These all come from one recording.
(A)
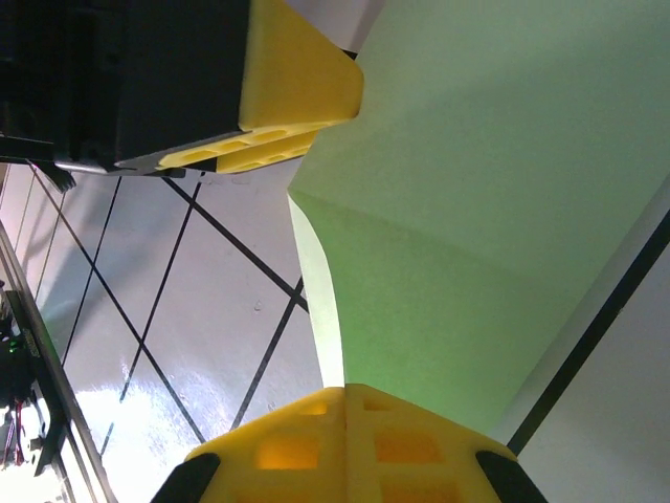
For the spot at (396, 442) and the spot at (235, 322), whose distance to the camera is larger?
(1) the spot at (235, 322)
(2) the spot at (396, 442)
1
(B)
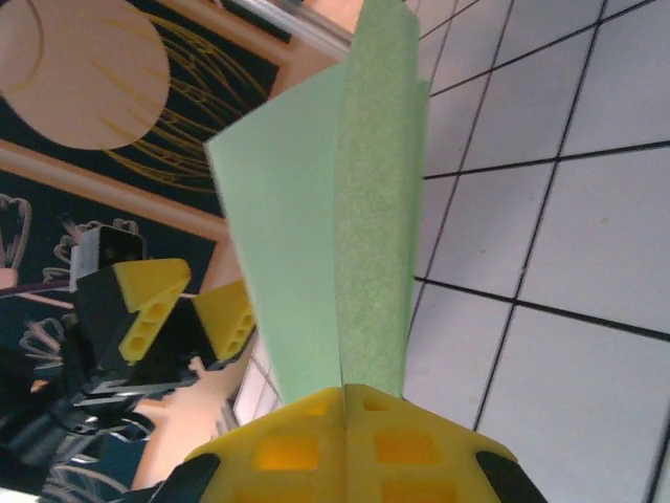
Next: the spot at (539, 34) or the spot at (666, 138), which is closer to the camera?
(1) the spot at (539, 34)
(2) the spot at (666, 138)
2
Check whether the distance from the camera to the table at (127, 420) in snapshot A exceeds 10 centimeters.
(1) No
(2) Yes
2
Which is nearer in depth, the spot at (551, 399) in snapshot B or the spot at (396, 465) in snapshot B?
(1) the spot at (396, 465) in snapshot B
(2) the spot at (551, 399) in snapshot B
1
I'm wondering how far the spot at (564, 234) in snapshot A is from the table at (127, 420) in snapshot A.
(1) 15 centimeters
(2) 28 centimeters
2
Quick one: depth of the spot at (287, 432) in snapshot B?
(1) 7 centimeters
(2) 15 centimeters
1
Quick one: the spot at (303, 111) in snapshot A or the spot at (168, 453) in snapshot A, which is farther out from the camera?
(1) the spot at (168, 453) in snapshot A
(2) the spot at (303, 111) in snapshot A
1
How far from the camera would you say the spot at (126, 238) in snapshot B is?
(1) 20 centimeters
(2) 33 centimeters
2
